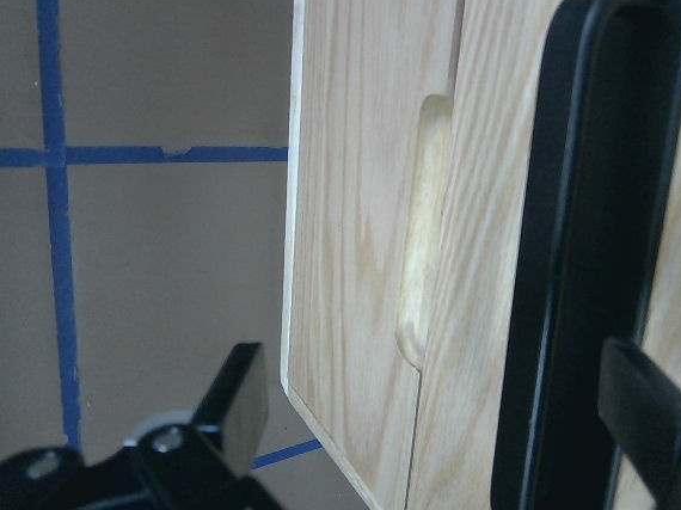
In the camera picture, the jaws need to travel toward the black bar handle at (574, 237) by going up.
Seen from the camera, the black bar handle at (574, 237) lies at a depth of fourteen centimetres.
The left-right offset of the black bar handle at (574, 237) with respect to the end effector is three centimetres right.
